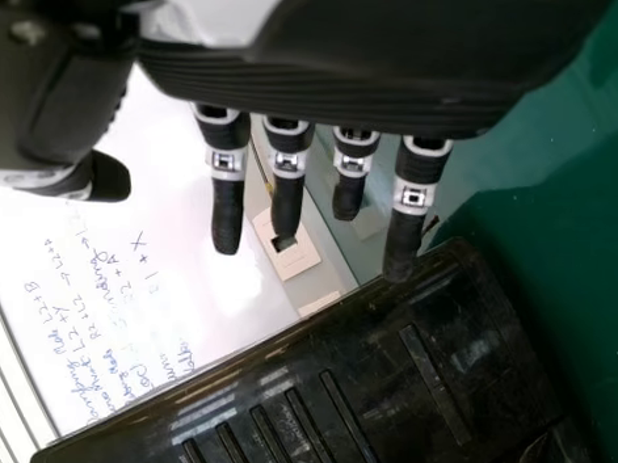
[INFO] the spot at [446, 248] farther than the spot at [577, 311] by: 4.6 cm
[INFO] depth of the spot at [306, 276]: 69.2 cm
[INFO] viewer distance to the spot at [458, 332]: 21.9 cm
[INFO] depth to the spot at [164, 354]: 67.9 cm
[INFO] 3D distance between the spot at [419, 270] and the spot at [465, 348]: 4.3 cm
[INFO] the spot at [419, 270] depth (from camera): 23.2 cm
